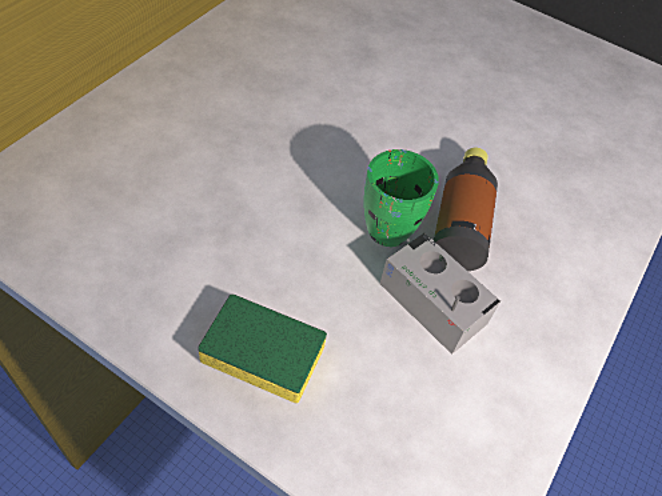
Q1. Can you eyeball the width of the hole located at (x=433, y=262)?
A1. roughly 3.0 centimetres

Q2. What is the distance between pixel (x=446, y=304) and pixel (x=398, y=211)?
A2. roughly 11.3 centimetres

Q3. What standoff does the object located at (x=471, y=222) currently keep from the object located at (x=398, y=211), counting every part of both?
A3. roughly 1.8 centimetres

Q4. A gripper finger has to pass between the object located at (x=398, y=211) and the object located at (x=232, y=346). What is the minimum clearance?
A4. roughly 14.4 centimetres

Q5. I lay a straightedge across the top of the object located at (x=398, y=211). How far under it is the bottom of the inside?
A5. roughly 9.5 centimetres

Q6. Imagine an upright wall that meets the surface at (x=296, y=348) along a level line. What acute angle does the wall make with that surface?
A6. roughly 90°

